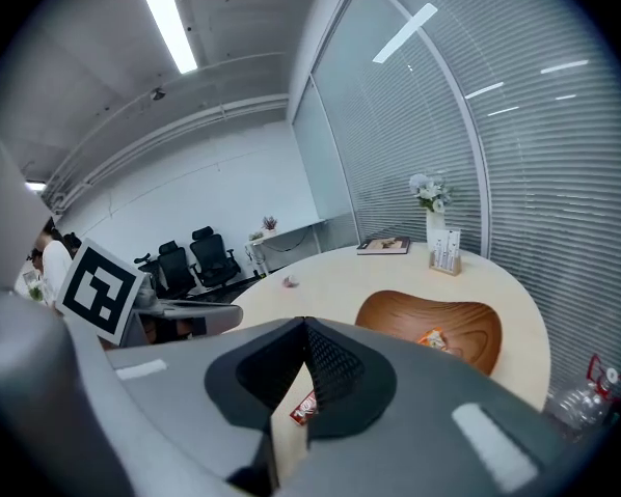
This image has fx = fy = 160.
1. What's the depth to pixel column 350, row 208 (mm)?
1461 millimetres
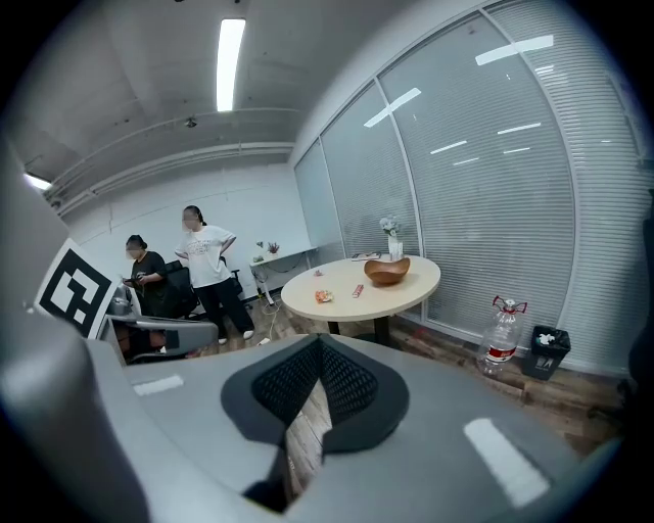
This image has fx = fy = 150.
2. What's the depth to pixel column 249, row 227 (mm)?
2604 millimetres
